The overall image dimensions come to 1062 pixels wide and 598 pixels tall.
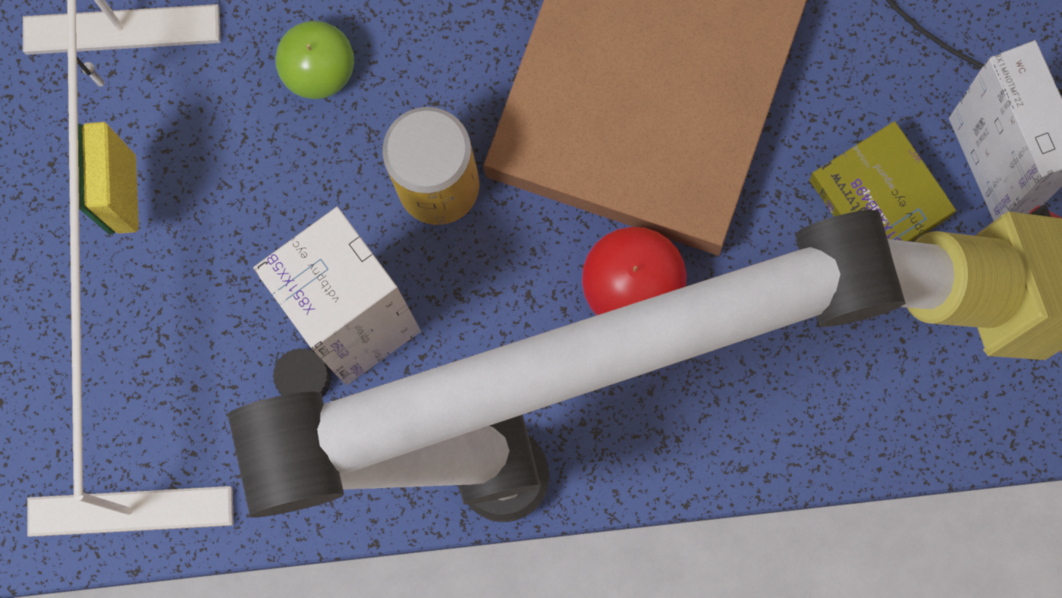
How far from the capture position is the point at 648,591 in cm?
226.4

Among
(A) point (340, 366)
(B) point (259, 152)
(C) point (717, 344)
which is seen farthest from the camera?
(B) point (259, 152)

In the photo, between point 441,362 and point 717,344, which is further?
point 441,362

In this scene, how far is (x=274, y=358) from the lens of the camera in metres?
1.595

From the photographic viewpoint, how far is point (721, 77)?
1582mm

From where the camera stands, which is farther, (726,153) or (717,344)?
(726,153)

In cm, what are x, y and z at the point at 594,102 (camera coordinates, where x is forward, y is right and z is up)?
(158.1, 5.0, 15.4)

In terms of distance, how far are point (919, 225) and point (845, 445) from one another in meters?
0.182

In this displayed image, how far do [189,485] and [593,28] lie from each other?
1.580 feet

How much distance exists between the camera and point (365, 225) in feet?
5.286

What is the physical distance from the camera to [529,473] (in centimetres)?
136.9

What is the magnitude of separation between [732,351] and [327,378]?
1.048ft

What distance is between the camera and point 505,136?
1579 mm

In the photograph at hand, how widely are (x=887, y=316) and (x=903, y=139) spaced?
0.459 feet

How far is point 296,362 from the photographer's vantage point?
1.569m

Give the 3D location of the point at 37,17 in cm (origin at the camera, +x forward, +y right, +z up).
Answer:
(163.8, -40.3, 22.9)

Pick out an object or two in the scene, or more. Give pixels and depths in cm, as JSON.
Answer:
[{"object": "cap", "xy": [301, 372], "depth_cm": 156.8}]

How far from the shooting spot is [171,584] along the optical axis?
2.282 meters
